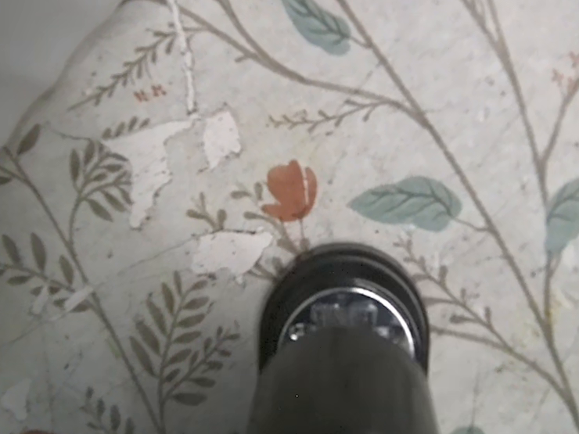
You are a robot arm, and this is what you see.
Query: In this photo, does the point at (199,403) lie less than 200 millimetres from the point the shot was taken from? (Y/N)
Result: Y.
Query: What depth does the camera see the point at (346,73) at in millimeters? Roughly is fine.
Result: 113 millimetres.
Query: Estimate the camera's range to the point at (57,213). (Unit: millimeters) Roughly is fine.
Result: 122 millimetres.
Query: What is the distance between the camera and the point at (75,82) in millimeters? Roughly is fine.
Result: 119 millimetres.
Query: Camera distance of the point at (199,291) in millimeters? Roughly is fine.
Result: 121 millimetres.
